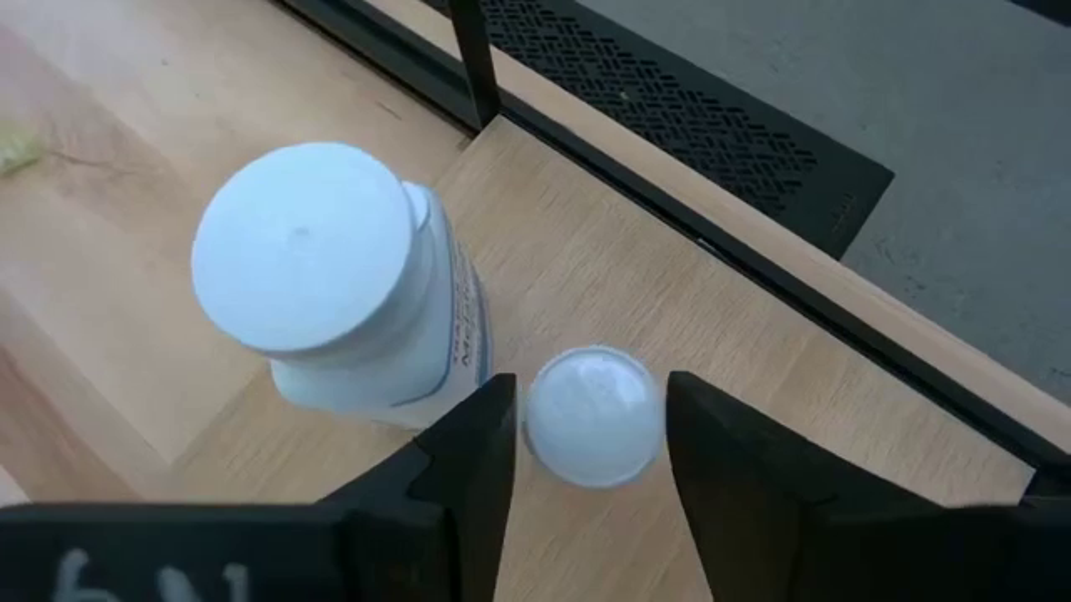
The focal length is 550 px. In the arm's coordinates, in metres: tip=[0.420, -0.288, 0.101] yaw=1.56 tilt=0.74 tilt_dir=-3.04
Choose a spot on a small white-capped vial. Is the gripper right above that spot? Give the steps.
Small white-capped vial: pixel (593, 415)
Spot straight below the gripper: (596, 395)
Gap right in the picture: about -0.001 m
Gap up in the picture: about -0.006 m
Picture right, in the arm's axes = (cos(yaw), sin(yaw)) = (cos(1.56), sin(1.56)) = (0.011, 1.000)
Picture up, in the arm's axes = (-sin(yaw), cos(yaw)) = (-1.000, 0.011)
Move = gap right * picture right + gap up * picture up = -0.001 * (0.011, 1.000) + (-0.006) * (-1.000, 0.011) = (0.006, -0.001) m
Goal = tip + move = (0.420, -0.288) + (0.006, -0.001) = (0.426, -0.289) m
Length of the move = sqrt(0.006^2 + (-0.001)^2) = 0.006 m
Lined up (within 0.02 m)? 0.006 < 0.02, so yes
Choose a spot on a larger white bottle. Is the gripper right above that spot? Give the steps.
Larger white bottle: pixel (343, 275)
Spot straight below the gripper: (596, 395)
Gap right in the picture: about -0.041 m
Gap up in the picture: about 0.014 m
Picture right, in the arm's axes = (cos(yaw), sin(yaw)) = (cos(1.56), sin(1.56)) = (0.011, 1.000)
Picture up, in the arm's axes = (-sin(yaw), cos(yaw)) = (-1.000, 0.011)
Move = gap right * picture right + gap up * picture up = -0.041 * (0.011, 1.000) + 0.014 * (-1.000, 0.011) = (-0.014, -0.041) m
Goal = tip + move = (0.420, -0.288) + (-0.014, -0.041) = (0.406, -0.329) m
Length of the move = sqrt((-0.014)^2 + (-0.041)^2) = 0.043 m
Lined up (within 0.02 m)? 0.043 >= 0.02, so no
